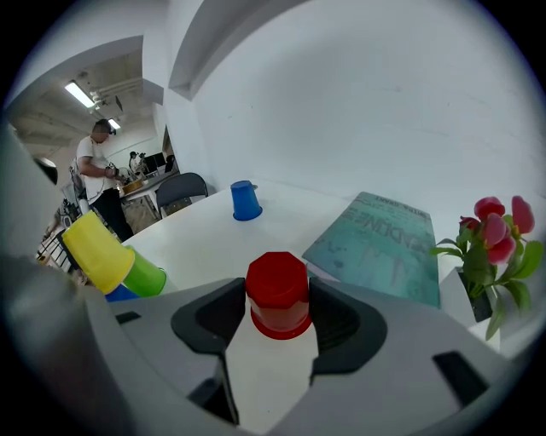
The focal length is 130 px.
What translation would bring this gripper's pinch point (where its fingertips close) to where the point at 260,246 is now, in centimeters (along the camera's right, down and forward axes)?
(-2.1, -0.1, 11.3)

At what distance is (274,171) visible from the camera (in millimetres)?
468

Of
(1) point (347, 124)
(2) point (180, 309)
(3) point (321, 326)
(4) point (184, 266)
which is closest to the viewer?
(2) point (180, 309)

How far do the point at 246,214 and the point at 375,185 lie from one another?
1.008 feet

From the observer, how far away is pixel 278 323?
85 mm

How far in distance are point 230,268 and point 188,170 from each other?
108.2 centimetres

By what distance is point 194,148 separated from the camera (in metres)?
0.861

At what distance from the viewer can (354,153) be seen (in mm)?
255

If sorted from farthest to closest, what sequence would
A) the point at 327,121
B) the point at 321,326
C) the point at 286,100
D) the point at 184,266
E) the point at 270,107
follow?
the point at 270,107, the point at 286,100, the point at 327,121, the point at 184,266, the point at 321,326

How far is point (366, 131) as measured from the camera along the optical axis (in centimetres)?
21.3

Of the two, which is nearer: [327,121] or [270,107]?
[327,121]

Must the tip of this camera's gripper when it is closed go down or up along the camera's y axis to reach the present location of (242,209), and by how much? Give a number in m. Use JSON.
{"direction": "up", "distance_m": 0.070}

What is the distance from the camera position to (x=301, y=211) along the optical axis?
0.296 metres

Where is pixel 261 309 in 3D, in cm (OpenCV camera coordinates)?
(-1.1, 6.4, 7.7)

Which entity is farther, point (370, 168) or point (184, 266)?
point (370, 168)

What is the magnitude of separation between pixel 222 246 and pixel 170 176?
1625mm

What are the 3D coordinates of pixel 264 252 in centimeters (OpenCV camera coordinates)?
(-2.1, 5.9, 20.7)

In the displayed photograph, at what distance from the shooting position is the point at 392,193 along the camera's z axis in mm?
233

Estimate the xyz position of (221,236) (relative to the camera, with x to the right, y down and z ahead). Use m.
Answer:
(-0.115, 0.040, 0.253)

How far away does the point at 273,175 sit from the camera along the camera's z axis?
18.94 inches

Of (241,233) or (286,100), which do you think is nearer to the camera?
(241,233)

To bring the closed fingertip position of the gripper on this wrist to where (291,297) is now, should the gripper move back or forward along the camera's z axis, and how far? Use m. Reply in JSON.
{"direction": "back", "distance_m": 0.028}

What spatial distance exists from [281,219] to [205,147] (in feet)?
3.120

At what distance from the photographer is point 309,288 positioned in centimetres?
8.6

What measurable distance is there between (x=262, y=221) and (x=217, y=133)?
2.221 feet

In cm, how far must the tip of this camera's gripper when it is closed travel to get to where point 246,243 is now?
12.9
